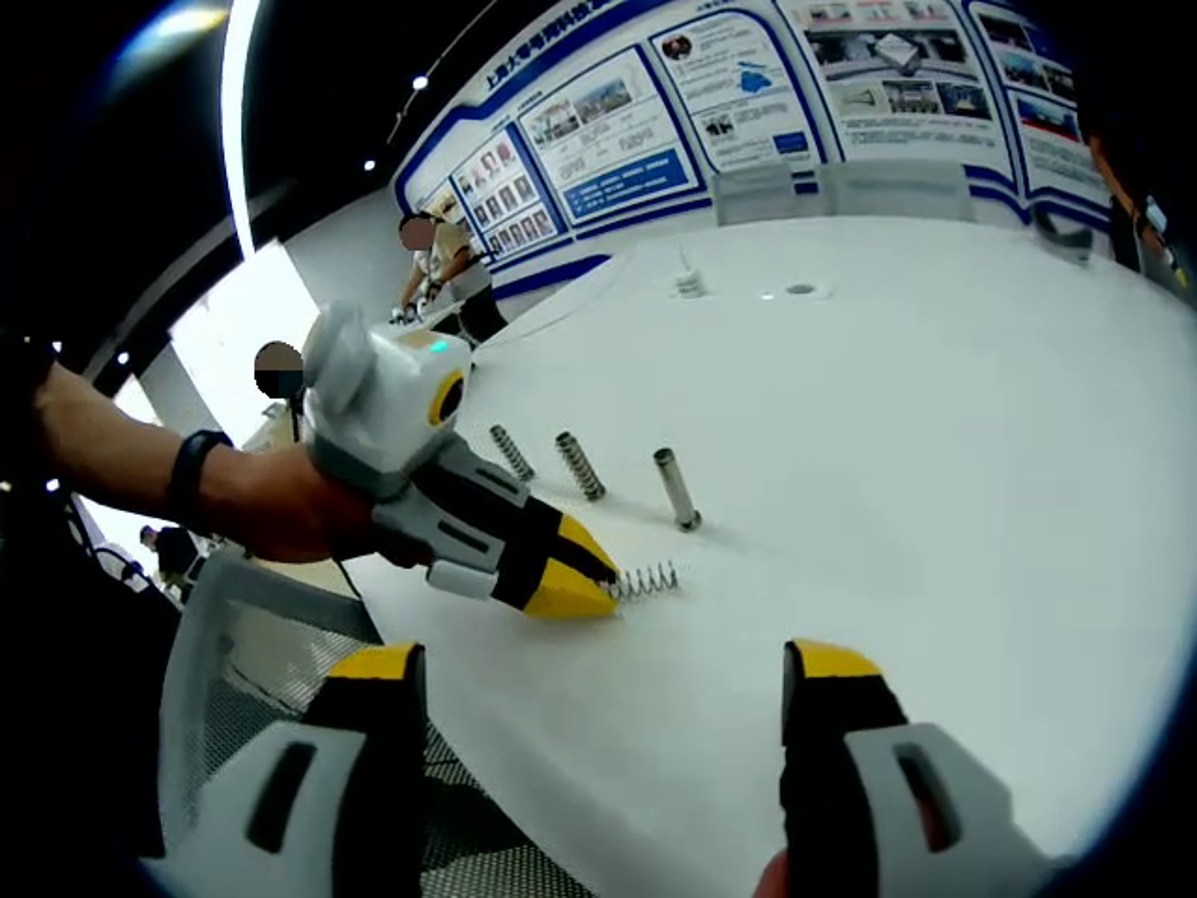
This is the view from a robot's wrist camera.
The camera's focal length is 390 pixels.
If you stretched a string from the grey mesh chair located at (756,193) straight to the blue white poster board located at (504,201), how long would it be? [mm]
Roughly 2221 millimeters
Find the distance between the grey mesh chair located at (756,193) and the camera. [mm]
Roughly 1513 millimeters
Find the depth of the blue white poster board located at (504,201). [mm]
Roughly 2739 millimeters
